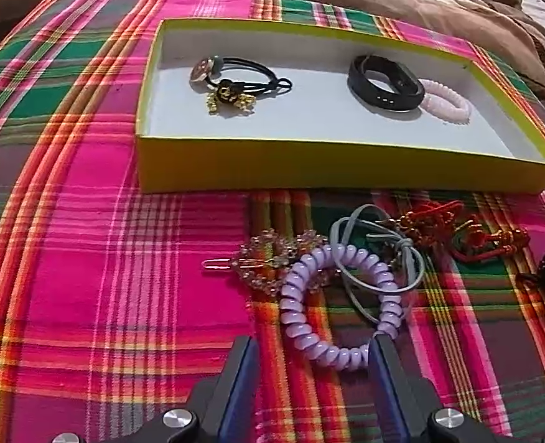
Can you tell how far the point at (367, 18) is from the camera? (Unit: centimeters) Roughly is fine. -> Seen from the camera, the point at (367, 18) lies at a depth of 41 cm.
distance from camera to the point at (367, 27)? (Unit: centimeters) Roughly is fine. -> The point at (367, 27) is at a depth of 38 cm.
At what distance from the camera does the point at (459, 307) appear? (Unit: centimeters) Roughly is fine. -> The point at (459, 307) has a depth from the camera of 17 cm.
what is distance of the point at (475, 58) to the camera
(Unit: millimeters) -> In this image, the depth of the point at (475, 58) is roughly 404 mm.
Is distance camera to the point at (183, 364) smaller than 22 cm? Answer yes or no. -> Yes
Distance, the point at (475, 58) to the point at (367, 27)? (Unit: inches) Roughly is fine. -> The segment joining the point at (475, 58) and the point at (367, 27) has a length of 6 in.
